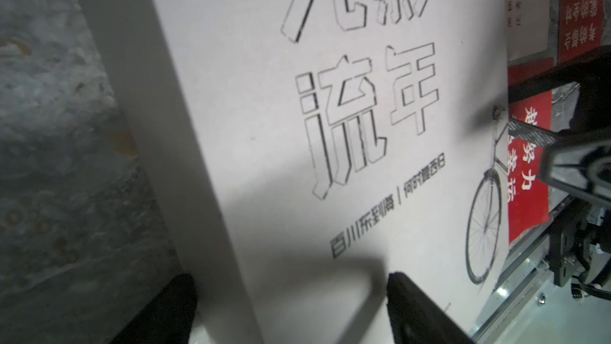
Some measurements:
Operator: Measured only along the gripper's pointing direction, how far away from the fingertips is the red card at (573,25)?
Robot: about 20.0 centimetres
Operator: End effector frame, image vertical: up or down toward the red card at (573,25)?
Robot: up
Operator: am i left of the red card at (573,25)
Robot: yes
